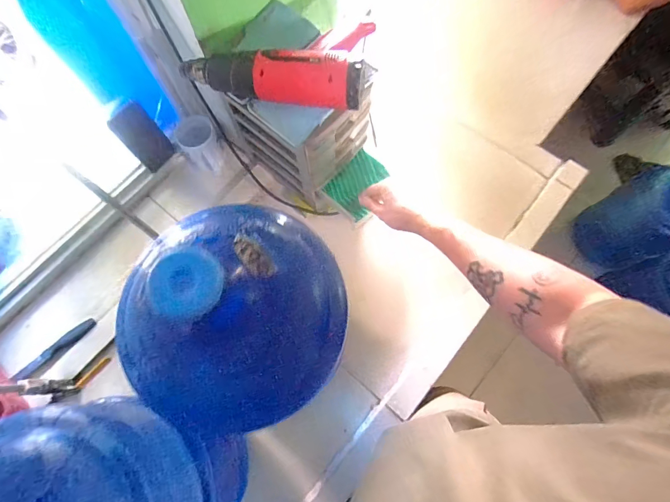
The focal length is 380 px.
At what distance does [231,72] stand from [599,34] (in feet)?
3.037

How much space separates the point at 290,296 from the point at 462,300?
1.468ft

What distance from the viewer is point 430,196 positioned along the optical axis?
896 mm

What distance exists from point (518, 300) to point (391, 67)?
2.430ft

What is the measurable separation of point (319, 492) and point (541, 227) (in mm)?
664

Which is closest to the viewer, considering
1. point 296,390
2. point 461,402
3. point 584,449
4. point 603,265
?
point 584,449

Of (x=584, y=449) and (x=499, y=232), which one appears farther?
(x=499, y=232)

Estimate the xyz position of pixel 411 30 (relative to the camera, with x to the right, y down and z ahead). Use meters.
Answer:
(0.204, -0.585, 1.009)

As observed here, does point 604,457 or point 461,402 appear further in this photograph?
point 461,402

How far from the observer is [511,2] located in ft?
3.430

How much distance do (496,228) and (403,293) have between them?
0.249 meters

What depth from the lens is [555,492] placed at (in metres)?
0.222

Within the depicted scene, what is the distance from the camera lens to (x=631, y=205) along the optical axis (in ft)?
4.306

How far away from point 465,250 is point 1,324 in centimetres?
89.1

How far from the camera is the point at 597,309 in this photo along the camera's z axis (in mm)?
331

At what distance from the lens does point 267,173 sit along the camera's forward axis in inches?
32.88

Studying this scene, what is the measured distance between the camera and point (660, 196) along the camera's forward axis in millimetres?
1202

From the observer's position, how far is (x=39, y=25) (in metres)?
0.589

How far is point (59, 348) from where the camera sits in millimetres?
775

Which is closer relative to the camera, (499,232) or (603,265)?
(499,232)

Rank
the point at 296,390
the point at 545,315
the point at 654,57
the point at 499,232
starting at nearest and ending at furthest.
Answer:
1. the point at 545,315
2. the point at 296,390
3. the point at 499,232
4. the point at 654,57

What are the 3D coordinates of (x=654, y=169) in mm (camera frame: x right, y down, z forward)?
(1006, -258, 1199)

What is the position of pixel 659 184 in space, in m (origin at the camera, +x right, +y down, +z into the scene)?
(1.021, -0.210, 1.198)
